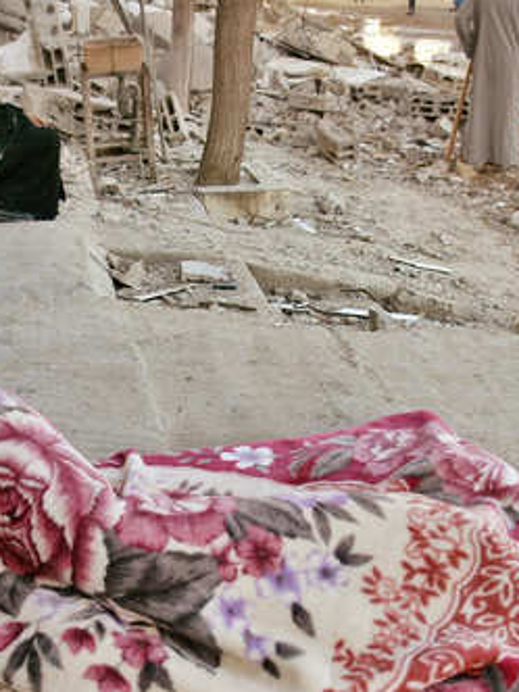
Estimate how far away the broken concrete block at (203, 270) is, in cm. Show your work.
Edge pixels: (180, 269), (231, 275)
True size ≈ 29.6 cm
Apparent size = √((231 - 180)² + (275 - 269)²) = 51 px
Focal length ≈ 930 px
Distance from the camera = focal length × true size / apparent size = 930 × 29.6 / 51 = 539.8 cm
